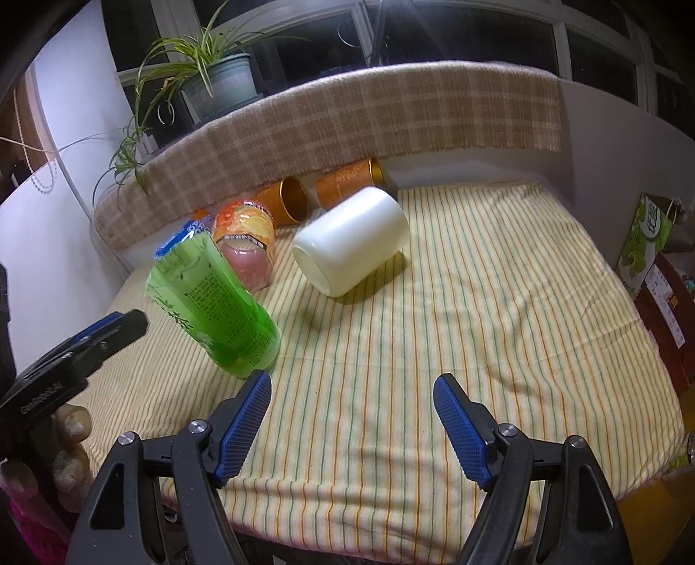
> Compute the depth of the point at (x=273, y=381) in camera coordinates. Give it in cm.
21.2
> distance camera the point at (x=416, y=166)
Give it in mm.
341
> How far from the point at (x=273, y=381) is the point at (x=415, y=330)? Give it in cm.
12.6
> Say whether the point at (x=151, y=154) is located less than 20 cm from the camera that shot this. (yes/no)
No.
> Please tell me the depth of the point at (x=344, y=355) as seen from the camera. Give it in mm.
215
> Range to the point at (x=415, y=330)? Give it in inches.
8.4
